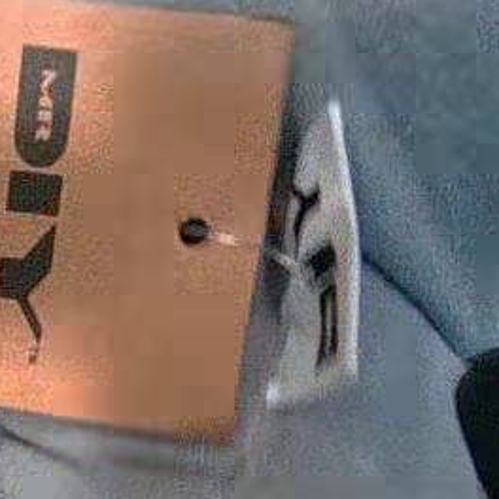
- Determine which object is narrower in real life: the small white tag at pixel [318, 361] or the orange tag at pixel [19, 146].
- the small white tag
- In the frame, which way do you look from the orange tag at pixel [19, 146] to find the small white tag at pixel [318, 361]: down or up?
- down
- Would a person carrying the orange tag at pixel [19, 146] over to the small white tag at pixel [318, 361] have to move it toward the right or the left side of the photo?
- right
